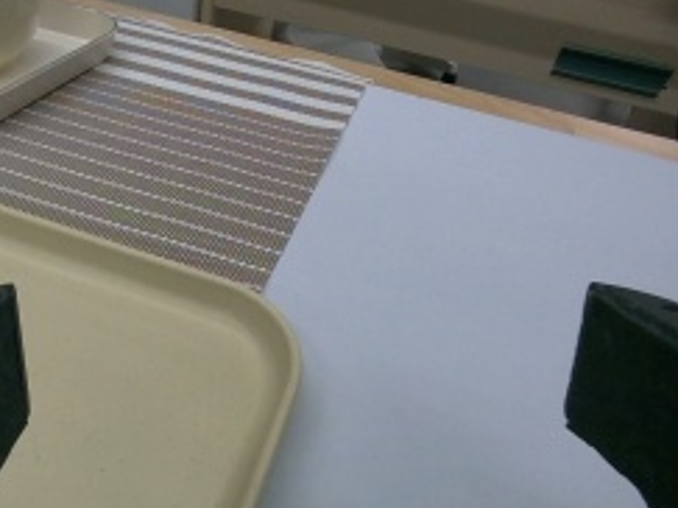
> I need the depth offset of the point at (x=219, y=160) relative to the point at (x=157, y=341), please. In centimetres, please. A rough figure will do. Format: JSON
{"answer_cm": 10}
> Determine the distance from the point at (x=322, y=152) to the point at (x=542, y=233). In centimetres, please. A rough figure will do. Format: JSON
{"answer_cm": 11}
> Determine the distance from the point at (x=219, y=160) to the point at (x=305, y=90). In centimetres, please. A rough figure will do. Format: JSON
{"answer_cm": 10}
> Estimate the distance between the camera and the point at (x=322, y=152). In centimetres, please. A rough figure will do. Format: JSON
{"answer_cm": 30}
